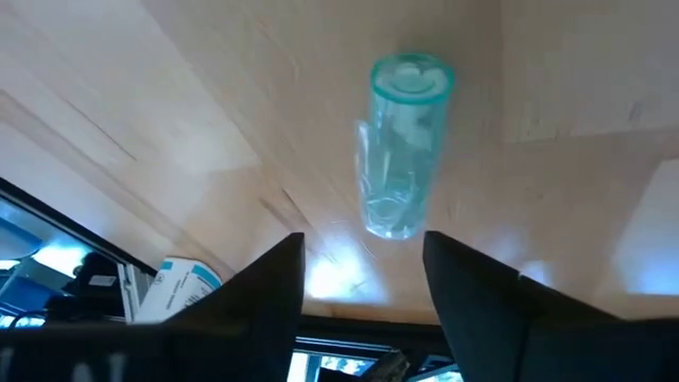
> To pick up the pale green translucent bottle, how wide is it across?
30 millimetres
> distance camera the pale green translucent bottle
109 millimetres
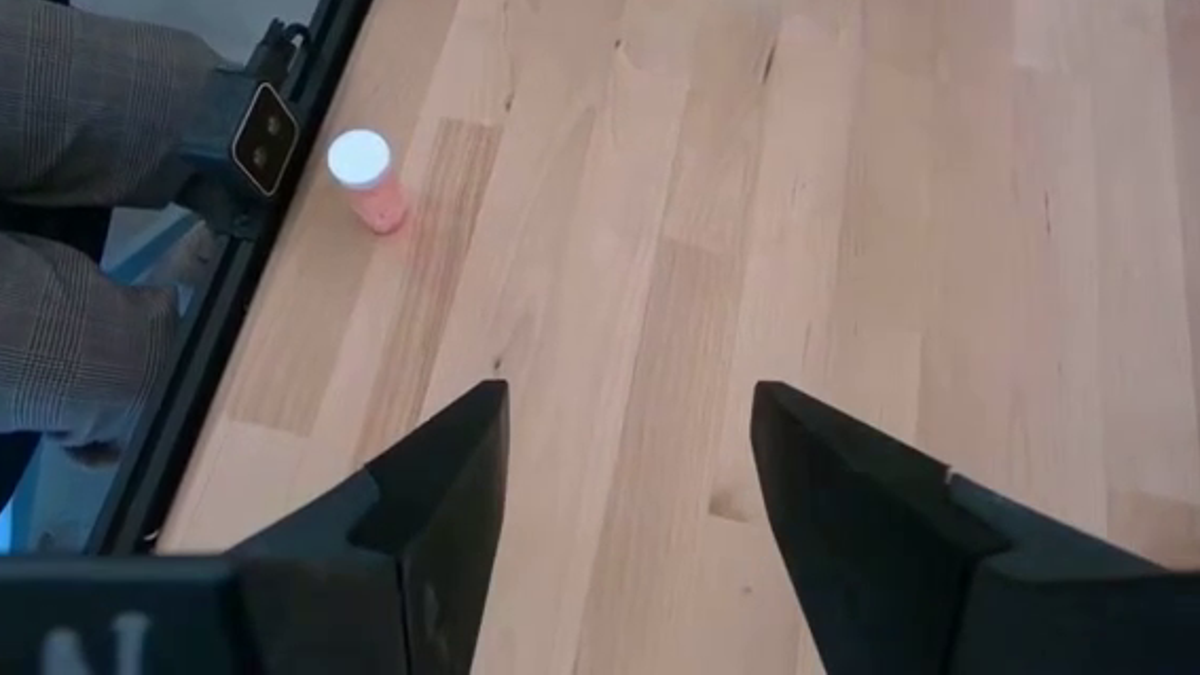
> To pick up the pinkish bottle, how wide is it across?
23 millimetres
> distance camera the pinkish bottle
296 millimetres
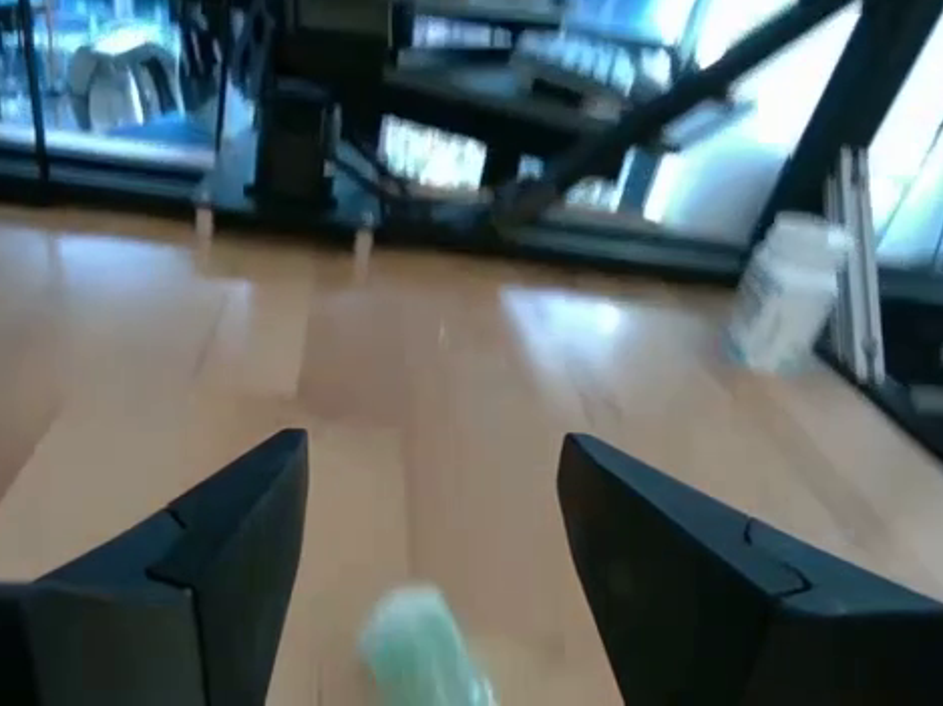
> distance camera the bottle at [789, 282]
356 millimetres
